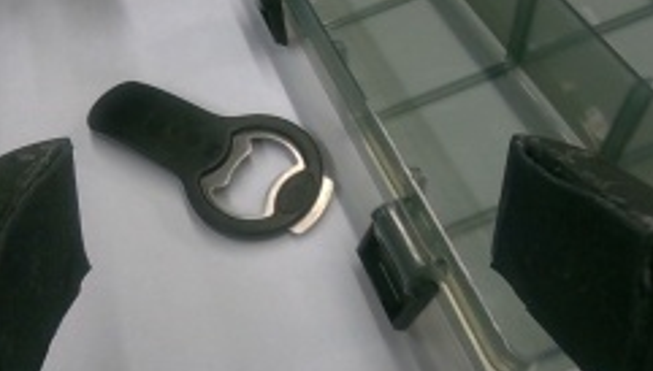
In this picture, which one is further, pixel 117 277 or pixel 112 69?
pixel 112 69

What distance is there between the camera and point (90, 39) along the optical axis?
0.246m

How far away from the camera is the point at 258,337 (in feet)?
0.565

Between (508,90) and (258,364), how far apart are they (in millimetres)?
123

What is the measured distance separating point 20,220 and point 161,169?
136mm

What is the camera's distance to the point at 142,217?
197mm

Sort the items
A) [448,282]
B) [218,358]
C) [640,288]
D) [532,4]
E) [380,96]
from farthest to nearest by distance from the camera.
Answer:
[380,96] > [532,4] > [218,358] > [448,282] > [640,288]

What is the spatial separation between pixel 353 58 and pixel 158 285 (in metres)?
0.110

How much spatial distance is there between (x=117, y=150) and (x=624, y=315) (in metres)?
0.178

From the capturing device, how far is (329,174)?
0.653ft

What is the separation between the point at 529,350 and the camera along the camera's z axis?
16.3 cm

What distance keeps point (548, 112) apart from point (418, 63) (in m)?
0.047

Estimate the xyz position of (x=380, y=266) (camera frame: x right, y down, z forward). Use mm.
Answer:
(15, 23, 171)

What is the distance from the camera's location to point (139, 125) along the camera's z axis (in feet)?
0.673

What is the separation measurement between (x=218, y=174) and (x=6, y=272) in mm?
127

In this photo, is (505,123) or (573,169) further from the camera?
(505,123)

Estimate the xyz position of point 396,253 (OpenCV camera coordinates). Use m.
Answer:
(0.017, 0.017, 0.154)

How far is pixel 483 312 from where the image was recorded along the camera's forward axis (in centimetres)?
13.4

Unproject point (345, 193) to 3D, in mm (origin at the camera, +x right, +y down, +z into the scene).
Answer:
(6, 3, 195)

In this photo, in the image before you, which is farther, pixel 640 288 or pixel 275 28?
pixel 275 28

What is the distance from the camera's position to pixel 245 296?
17.9cm

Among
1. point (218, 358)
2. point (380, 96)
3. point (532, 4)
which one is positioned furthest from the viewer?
point (380, 96)

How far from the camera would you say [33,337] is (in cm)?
7.7
